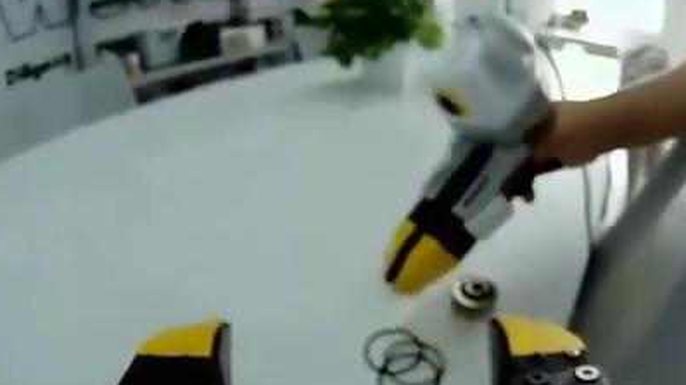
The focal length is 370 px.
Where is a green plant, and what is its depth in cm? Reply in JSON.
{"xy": [374, 14], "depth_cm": 86.8}
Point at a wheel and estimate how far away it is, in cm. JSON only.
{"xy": [476, 294], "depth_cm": 27.4}
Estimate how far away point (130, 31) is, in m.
2.184
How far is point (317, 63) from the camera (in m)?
1.447
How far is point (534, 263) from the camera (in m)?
0.323
